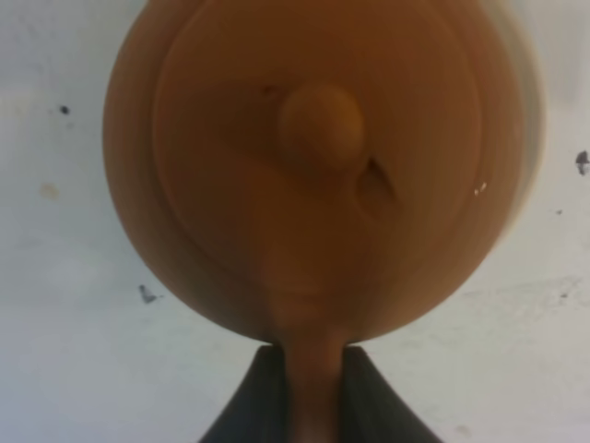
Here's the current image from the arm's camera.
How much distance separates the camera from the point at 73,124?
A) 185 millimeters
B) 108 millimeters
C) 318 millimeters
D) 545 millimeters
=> A
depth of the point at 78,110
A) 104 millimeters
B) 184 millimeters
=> B
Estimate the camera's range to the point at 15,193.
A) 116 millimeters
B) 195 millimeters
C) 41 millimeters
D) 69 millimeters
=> B
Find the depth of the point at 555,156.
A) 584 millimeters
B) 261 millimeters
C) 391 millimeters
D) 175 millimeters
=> D
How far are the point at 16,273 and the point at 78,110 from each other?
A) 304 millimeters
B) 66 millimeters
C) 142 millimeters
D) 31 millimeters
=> B
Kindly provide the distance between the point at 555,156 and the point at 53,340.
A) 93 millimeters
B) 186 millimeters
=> B
